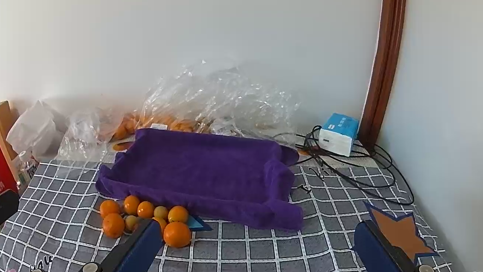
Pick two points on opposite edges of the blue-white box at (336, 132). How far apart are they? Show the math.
Real size ~ 8.9 cm
Edges: (321, 127), (354, 139)
Size in the image = sqrt((354 - 321)**2 + (139 - 127)**2) = 35 px
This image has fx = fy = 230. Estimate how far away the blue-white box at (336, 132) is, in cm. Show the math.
Distance from the camera = focal length * real size / size in the image = 230 * 8.9 / 35 = 58.5 cm
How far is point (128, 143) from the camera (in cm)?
54.2
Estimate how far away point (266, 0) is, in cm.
50.3
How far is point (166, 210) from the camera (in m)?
0.35
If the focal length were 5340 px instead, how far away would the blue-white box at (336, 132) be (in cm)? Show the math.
Distance from the camera = focal length * real size / size in the image = 5340 * 8.9 / 35 = 1357.9 cm
